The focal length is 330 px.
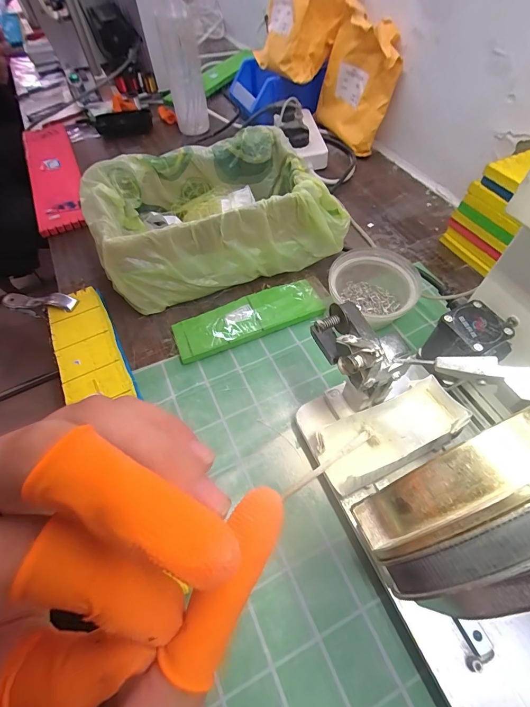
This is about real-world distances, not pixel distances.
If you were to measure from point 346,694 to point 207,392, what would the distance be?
0.847ft

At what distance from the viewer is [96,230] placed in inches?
14.49

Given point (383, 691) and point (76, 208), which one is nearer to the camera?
point (383, 691)

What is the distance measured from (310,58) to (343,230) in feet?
1.235

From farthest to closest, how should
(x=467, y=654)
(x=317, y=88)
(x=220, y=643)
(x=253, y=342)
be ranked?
(x=317, y=88), (x=253, y=342), (x=467, y=654), (x=220, y=643)

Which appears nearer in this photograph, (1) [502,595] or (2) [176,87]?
(1) [502,595]

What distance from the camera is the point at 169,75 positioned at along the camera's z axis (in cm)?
57.4

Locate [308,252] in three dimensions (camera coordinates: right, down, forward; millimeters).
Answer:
(55, -129, 417)

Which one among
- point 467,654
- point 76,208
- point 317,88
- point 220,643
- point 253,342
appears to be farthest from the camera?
point 317,88

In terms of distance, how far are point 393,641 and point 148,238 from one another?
410 mm

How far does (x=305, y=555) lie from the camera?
270mm

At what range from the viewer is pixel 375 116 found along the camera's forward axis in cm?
53.3

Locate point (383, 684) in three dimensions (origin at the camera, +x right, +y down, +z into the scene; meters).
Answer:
(0.083, 0.230, 0.228)

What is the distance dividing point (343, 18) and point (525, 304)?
56.4cm

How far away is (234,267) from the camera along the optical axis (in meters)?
0.396

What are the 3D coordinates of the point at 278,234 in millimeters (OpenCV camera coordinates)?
(16, -144, 395)

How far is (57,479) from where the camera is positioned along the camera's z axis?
79mm

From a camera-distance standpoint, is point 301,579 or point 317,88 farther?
point 317,88

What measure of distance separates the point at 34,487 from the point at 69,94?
93.1cm

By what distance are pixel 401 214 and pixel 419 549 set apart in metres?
0.499

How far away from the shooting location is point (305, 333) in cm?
38.9

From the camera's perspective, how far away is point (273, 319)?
0.389 metres

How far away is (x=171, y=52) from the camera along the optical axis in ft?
1.657
